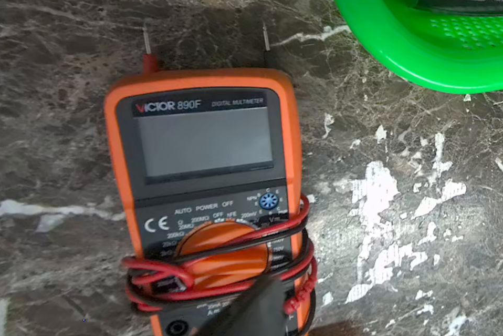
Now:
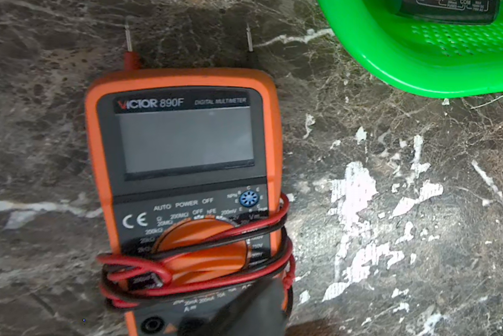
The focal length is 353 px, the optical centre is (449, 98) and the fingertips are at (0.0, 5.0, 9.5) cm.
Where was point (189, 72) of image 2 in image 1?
[205, 74]
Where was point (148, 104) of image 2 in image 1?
[165, 107]
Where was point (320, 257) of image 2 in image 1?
[342, 258]
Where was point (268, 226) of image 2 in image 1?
[288, 229]
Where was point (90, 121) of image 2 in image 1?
[110, 125]
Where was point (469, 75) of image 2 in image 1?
[491, 69]
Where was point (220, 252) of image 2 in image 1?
[242, 256]
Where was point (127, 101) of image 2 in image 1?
[145, 104]
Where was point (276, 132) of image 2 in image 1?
[294, 132]
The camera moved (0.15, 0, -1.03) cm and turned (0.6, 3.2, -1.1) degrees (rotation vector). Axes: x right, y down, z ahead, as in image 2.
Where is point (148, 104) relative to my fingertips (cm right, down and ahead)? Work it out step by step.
Match in image 1: (165, 107)
Lens distortion: small
With the camera's turn undone = (165, 107) rotated by (-0.6, -3.2, 1.1) degrees = (131, 105)
Disparity in x = 131 − 148 = -17 px
Pixels from centre = 131 − 449 = -318 px
Depth = (focal length × move right − pixels from centre × move ahead) ÷ disparity = (353 × 0.15 − (-318) × (-1.03)) ÷ (-17) = (52.95 − 327.54) ÷ (-17) = -274.59 ÷ (-17) = 16.2 cm
Right of the camera = (x − centre x) × depth ÷ focal length = (148 − 449) × 16.2 ÷ 353 = -13.8 cm
Down from the camera = (y − centre y) × depth ÷ focal length = (104 − 98) × 16.2 ÷ 353 = 0.3 cm
From the fingertips = (right, down, depth) − fingertips = (-13.8, 0.3, 16.2) − (0.0, 5.0, 9.5) = (-13.8, -4.7, 6.7) cm
Is that point where the fingertips would close? no
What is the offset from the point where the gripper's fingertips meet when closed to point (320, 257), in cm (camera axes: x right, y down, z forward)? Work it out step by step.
Match in image 1: (342, 258)
Lens distortion: small
With the camera's turn undone = (342, 258) rotated by (-0.6, -3.2, 1.1) degrees = (316, 263)
Disparity in y = 263 − 257 = 6 px, too small to triangulate
Depth ≈ 26.3 cm
Right of the camera ≈ -9.7 cm
Down from the camera ≈ 11.0 cm
From the fingertips = (right, down, depth) − fingertips = (-9.7, 11.0, 26.3) − (0.0, 5.0, 9.5) = (-9.7, 6.0, 16.8) cm
Is that point where the fingertips would close? no
